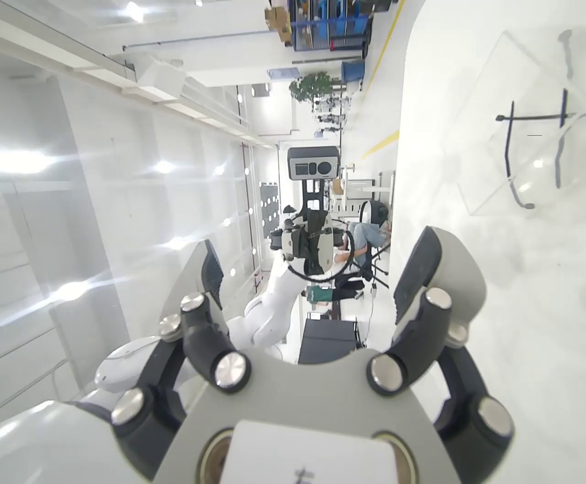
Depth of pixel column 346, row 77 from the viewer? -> 4.72 m
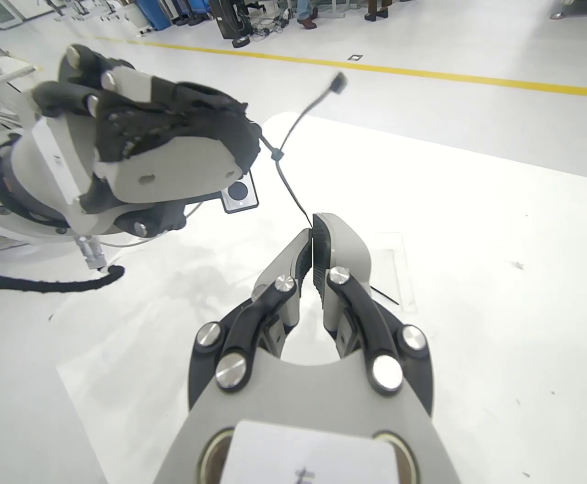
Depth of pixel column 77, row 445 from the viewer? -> 0.22 m
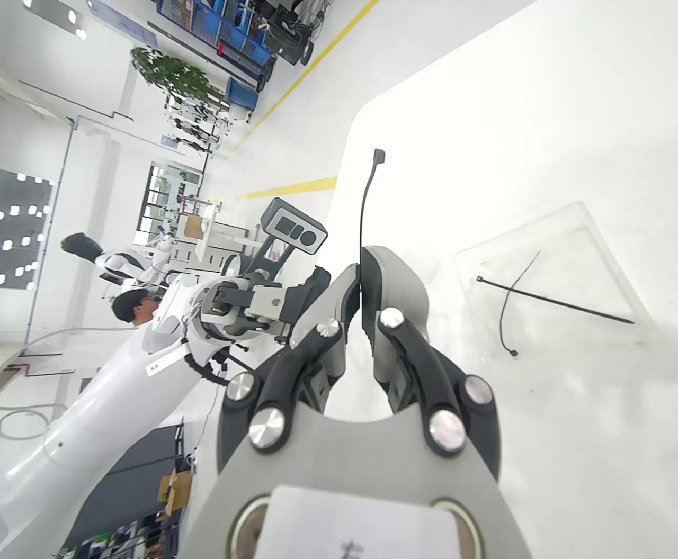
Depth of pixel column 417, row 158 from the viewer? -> 0.33 m
